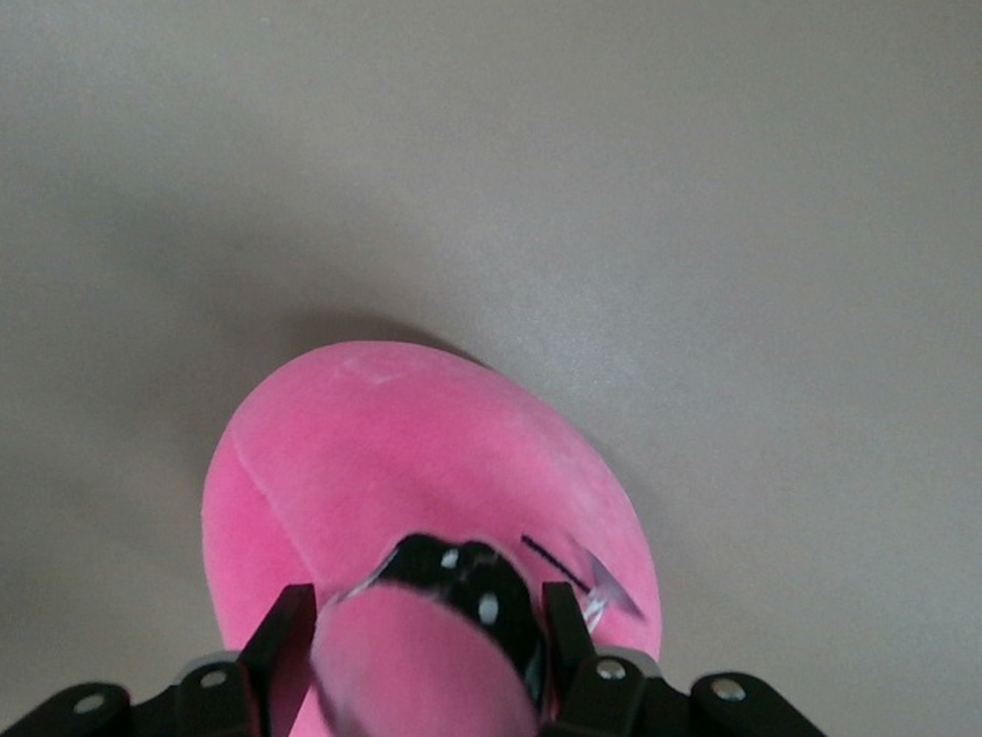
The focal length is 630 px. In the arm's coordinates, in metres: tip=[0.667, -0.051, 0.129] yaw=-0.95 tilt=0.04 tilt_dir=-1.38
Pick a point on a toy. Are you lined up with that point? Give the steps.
Toy: pixel (388, 474)
Spot straight below the gripper: (427, 611)
Offset right in the picture ≈ -0.010 m
Offset up in the picture ≈ 0.036 m
Picture right, in the arm's axes = (cos(yaw), sin(yaw)) = (cos(-0.95), sin(-0.95)) = (0.582, -0.813)
Picture up, in the arm's axes = (-sin(yaw), cos(yaw)) = (0.813, 0.582)
Move = offset right × picture right + offset up × picture up = -0.010 × (0.582, -0.813) + 0.036 × (0.813, 0.582) = (0.023, 0.029) m
Target = tip + move = (0.667, -0.051) + (0.023, 0.029) = (0.690, -0.022) m
Length of the move = √(0.023² + 0.029²) = 0.037 m
Lined up (within 0.02 m)? 0.037 ≥ 0.02, so no
